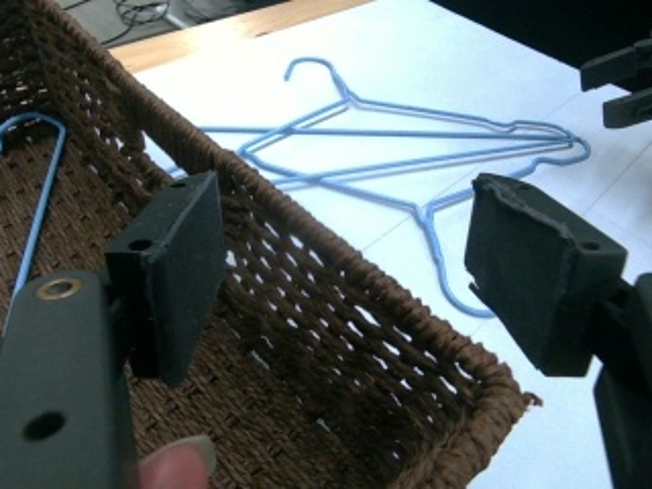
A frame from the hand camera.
Operator: Roughly how far is the basket wall at <312, 306> from the point at <1, 25> in the actual scene?
Robot: 0.299 m
Operator: Does the basket wall at <312, 306> or the point at <502, 355> sit farther from the camera?
Robot: the point at <502, 355>
Operator: If you measured straight from the point at <640, 100> to the point at <502, 355> with a ruler, what would you get?
Robot: 0.220 m
Operator: How far does the camera sit from the point at <49, 125>?
Robot: 0.351 m
Operator: Please compare the point at <555, 100> and the point at <640, 100> and say which is nearer to the camera.
Robot: the point at <640, 100>
Operator: distance camera the point at <239, 426>
Robot: 0.223 m
